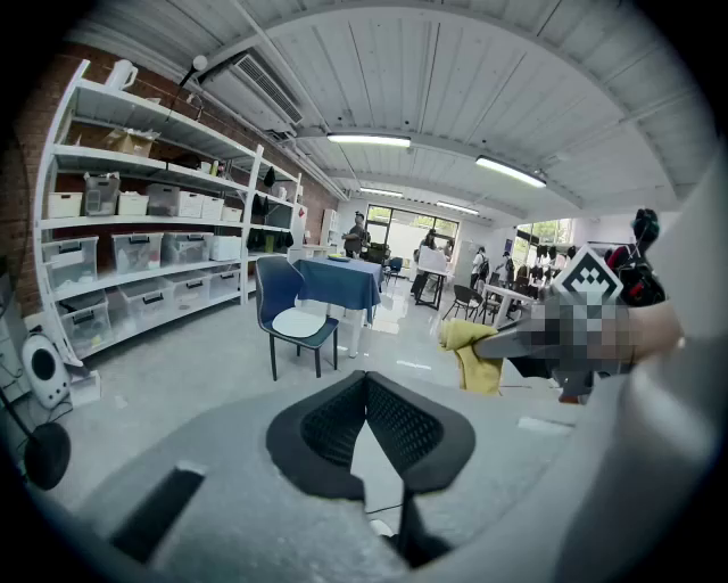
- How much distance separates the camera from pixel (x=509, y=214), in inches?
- approximately 146.0 inches
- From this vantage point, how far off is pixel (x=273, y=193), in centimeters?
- approximately 225.5 centimeters
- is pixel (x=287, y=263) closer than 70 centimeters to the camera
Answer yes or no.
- no
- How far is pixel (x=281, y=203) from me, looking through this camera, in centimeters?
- approximately 227.4 centimeters
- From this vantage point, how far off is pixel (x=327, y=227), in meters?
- approximately 5.092 meters
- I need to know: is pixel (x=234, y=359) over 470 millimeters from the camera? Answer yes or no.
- yes
